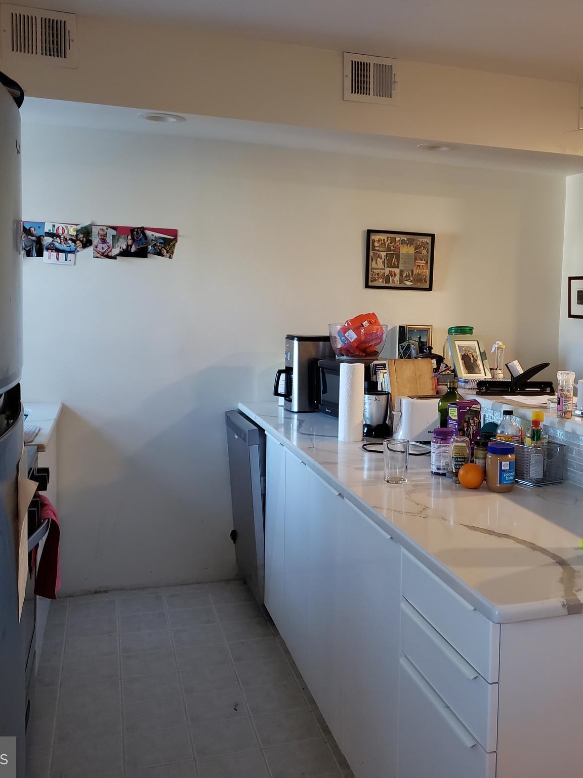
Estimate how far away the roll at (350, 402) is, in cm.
281.2
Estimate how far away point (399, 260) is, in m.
4.04
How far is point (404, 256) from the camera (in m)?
4.04
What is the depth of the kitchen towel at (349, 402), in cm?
281.2
